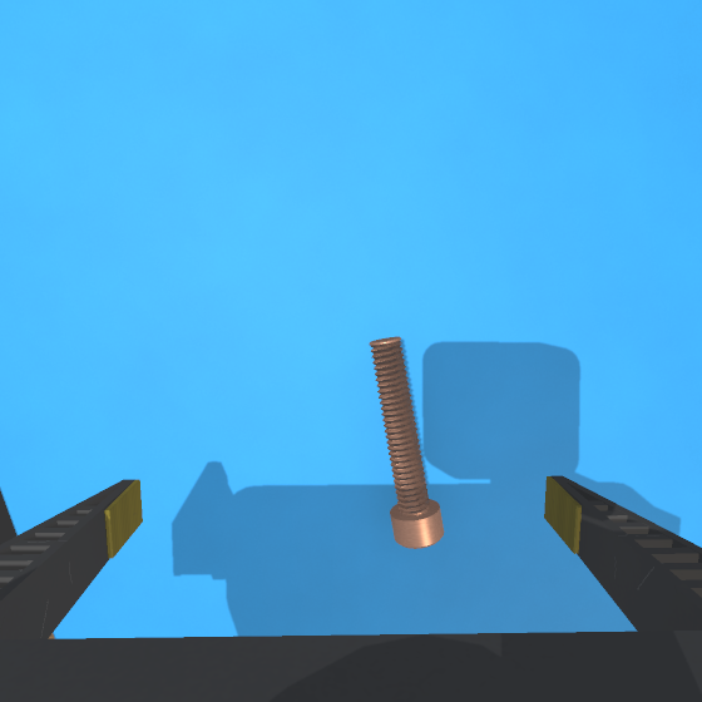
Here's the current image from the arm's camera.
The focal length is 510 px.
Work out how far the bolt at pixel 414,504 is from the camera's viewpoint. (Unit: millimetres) 184 millimetres
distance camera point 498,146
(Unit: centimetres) 18.5 centimetres
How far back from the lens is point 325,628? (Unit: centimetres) 20.4 centimetres
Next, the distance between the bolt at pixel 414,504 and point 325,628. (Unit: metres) 0.067 metres
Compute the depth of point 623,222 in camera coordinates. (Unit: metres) 0.189 metres
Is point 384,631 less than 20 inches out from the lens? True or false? true
